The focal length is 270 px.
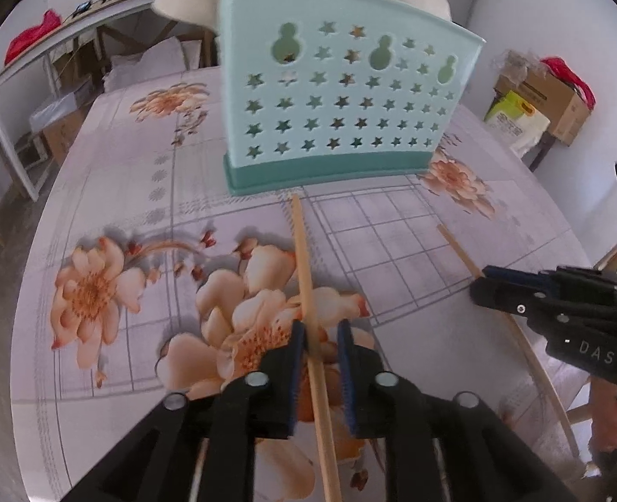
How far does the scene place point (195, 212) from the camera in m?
0.17

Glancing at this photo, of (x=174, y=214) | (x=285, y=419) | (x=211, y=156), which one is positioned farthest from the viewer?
(x=211, y=156)

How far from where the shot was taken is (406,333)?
0.13 metres

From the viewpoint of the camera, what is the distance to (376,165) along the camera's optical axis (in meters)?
0.20

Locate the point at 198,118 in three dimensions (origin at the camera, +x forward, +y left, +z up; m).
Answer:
(0.247, 0.121, 0.147)

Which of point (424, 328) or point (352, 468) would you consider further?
point (424, 328)

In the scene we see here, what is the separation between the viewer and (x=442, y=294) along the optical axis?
0.15m

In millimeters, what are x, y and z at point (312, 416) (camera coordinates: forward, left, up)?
(103, -1, -74)

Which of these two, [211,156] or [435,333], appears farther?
[211,156]

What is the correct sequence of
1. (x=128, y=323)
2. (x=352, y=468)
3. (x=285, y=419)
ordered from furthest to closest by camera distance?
1. (x=128, y=323)
2. (x=352, y=468)
3. (x=285, y=419)

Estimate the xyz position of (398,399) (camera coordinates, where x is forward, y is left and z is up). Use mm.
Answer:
(64, -26, -42)

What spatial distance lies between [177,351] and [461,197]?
25.3 cm

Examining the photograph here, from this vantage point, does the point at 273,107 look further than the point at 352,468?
Yes

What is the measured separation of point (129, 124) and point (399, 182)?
12.22 inches

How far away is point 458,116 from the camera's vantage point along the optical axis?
1.210ft

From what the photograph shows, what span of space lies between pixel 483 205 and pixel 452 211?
52 mm

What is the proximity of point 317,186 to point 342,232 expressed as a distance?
46 mm

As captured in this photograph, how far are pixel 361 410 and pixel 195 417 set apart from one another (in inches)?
1.95

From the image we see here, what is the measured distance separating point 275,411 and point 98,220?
0.19 m

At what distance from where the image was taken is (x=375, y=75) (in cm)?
13.6

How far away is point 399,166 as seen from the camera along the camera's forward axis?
0.21 meters

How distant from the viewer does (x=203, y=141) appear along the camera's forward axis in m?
0.22

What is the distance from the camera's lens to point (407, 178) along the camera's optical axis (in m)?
0.22
